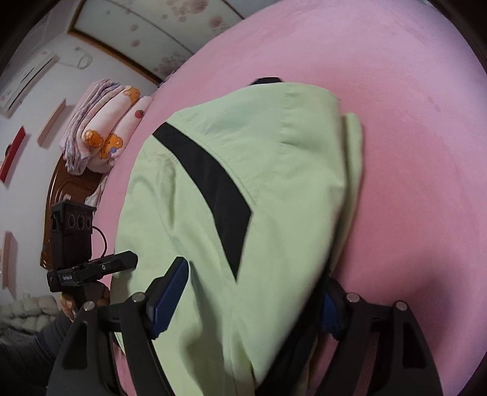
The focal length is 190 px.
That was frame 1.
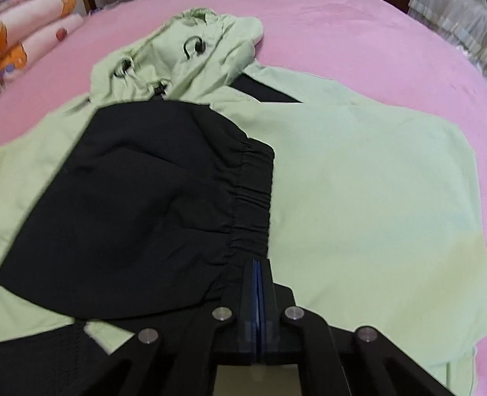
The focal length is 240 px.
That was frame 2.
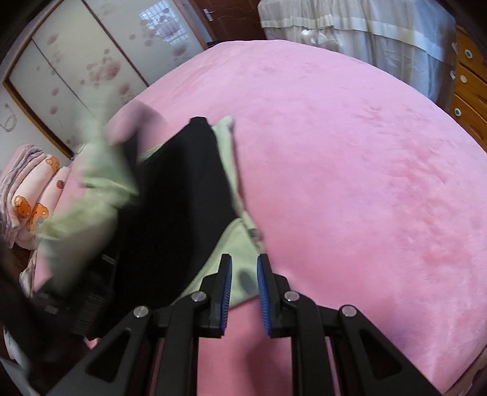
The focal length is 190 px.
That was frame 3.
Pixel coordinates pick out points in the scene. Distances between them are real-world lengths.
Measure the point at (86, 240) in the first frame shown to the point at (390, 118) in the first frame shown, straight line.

Just about 0.360 m.

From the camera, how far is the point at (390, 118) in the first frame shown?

The camera is 0.075 m from the point at (390, 118) in the first frame shown.

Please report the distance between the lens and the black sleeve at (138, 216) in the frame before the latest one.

The black sleeve at (138, 216) in the frame before the latest one sits about 0.146 m away.

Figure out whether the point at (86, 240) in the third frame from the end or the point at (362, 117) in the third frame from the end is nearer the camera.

Should be the point at (362, 117) in the third frame from the end.

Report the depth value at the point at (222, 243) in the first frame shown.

That's 0.108 m.

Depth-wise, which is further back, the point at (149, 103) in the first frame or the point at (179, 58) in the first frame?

The point at (179, 58) in the first frame sits farther back.

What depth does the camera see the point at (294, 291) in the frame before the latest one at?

It's 0.121 m away.

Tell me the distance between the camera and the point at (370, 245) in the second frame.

Close to 0.128 m.

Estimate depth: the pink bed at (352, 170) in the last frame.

Approximately 0.161 m.

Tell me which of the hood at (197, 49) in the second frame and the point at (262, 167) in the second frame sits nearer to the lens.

It looks like the point at (262, 167) in the second frame is nearer.

